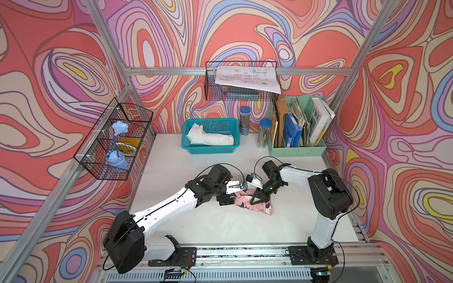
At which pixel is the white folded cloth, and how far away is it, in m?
(197, 135), 1.119 m
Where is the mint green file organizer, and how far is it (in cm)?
(320, 148), 103.4 cm
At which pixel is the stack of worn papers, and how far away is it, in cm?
(298, 112), 97.0 cm
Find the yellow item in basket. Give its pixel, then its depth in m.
(128, 145), 0.716 m
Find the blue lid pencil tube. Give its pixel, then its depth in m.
(244, 117), 1.109 m
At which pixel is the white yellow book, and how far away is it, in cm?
(323, 116), 93.9 cm
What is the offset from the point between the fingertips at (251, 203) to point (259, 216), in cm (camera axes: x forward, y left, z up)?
-2.1, -3.8, -5.8
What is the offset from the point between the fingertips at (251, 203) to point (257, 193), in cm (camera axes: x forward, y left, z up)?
-4.2, -2.4, 5.9
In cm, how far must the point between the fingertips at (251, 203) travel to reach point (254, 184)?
11.1
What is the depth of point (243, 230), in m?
0.823
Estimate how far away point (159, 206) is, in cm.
48.0
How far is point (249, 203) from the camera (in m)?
0.858
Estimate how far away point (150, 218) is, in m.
0.449
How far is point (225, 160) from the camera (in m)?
1.082
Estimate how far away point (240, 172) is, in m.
0.646
